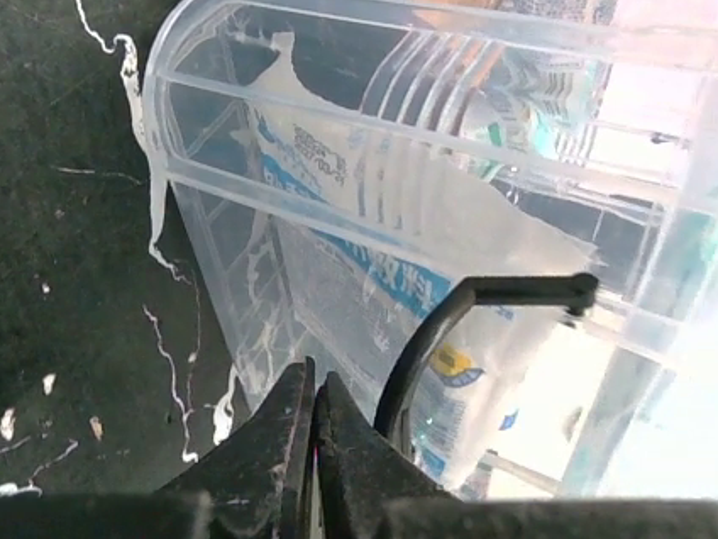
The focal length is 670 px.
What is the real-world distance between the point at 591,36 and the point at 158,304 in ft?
0.375

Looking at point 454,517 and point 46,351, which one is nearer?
point 454,517

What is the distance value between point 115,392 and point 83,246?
43 millimetres

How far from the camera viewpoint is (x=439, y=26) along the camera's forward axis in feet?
0.398

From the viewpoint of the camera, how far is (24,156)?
11.6cm

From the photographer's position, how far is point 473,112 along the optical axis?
11.4cm

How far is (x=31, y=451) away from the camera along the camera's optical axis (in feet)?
0.457

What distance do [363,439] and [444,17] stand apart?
75 millimetres

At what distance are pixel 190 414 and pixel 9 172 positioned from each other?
0.340 feet

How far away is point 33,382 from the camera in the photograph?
13.4 cm

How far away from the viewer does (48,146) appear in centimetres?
12.0

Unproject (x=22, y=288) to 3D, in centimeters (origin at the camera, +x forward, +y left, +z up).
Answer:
(12.4, 6.5, -0.4)

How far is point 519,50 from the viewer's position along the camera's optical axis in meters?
0.114

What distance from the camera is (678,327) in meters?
0.104

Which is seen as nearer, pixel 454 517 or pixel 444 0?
pixel 454 517

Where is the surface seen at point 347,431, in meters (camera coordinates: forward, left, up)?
(0.104, 0.002, -0.026)

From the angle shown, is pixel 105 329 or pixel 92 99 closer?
pixel 92 99

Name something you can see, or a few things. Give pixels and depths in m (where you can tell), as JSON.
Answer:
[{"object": "thin black wire clip", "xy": [515, 292]}, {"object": "box wall", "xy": [302, 141], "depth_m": 0.131}]
